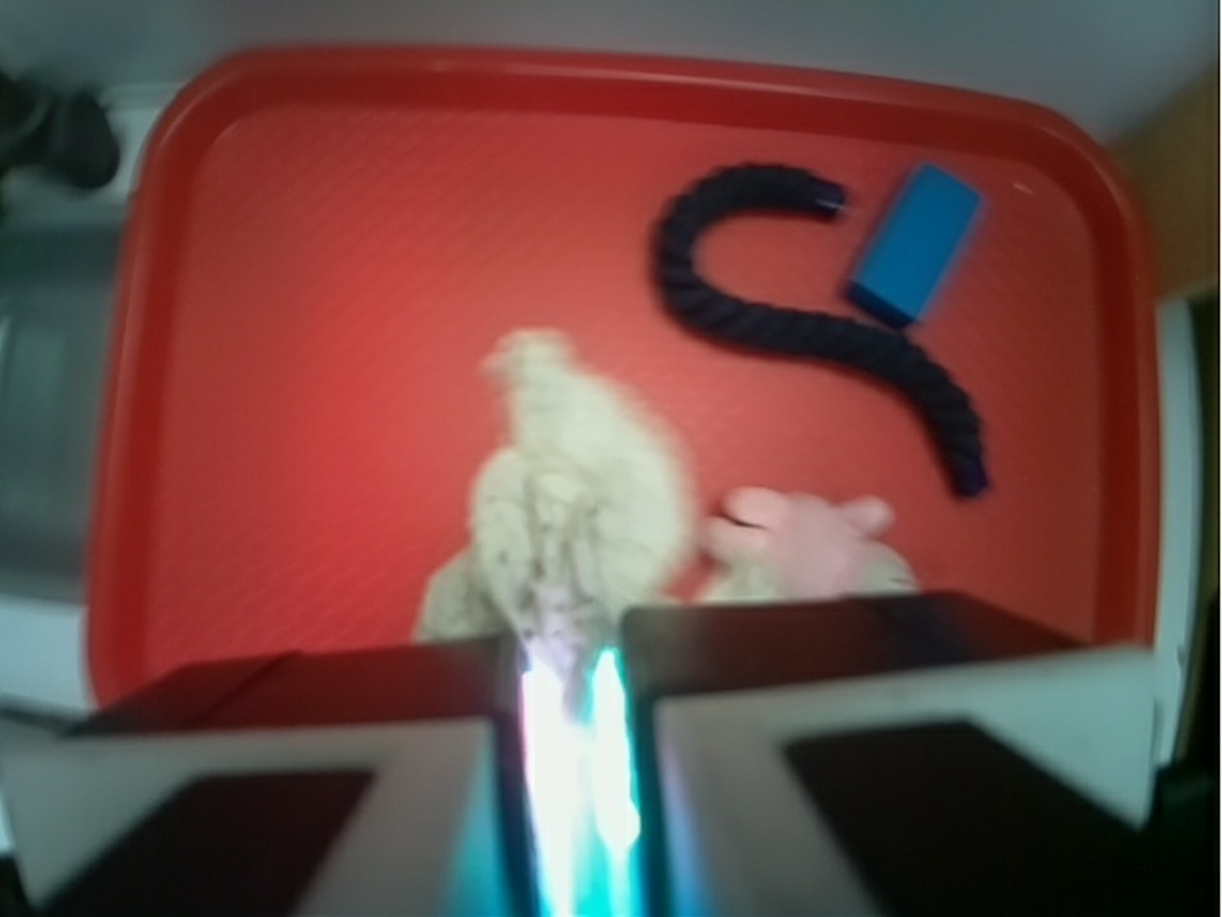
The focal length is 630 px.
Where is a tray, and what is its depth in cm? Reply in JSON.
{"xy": [354, 214], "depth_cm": 25.1}
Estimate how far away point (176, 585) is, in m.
0.24
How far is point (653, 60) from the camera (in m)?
0.24
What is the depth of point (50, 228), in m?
0.27
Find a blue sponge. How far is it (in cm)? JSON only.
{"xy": [909, 253], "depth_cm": 23.7}
